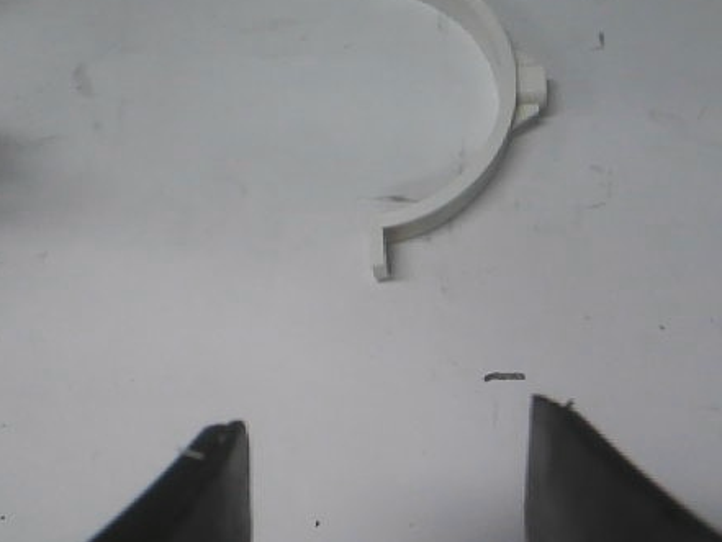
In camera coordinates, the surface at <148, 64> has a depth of 352 mm.
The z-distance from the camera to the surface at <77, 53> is 357 mm.
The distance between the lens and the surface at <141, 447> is 308 mm.
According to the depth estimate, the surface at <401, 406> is 303 mm from the camera.
